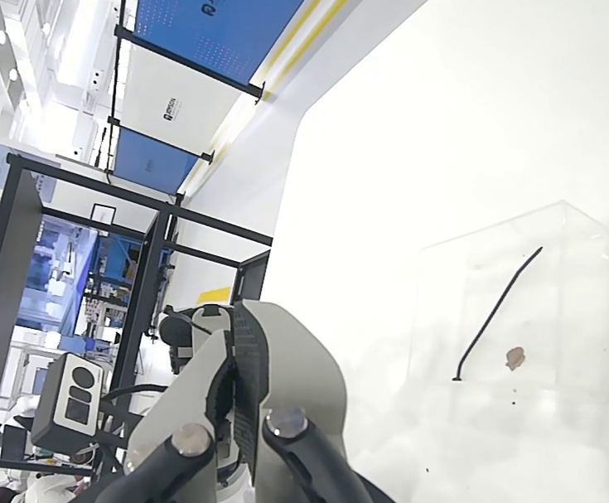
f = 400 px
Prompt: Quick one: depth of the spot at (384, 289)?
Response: Around 37.4 centimetres

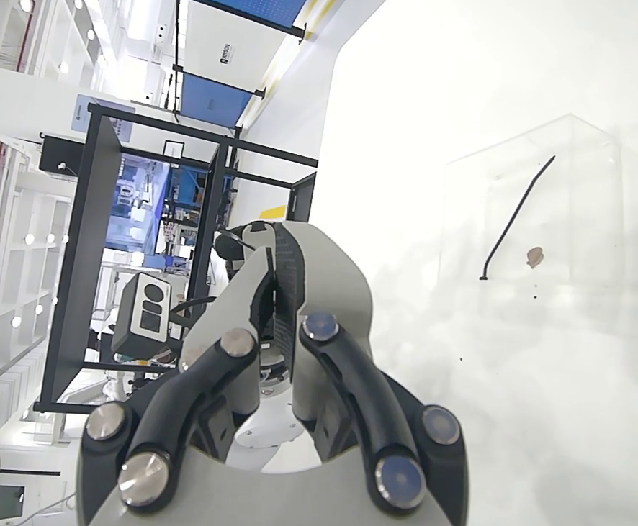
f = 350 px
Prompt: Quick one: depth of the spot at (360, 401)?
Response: Around 7.4 centimetres

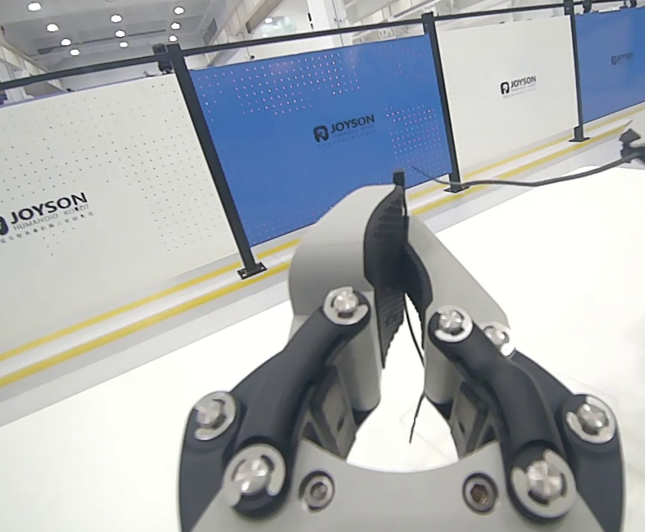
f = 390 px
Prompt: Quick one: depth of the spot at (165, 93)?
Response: Around 178.1 centimetres

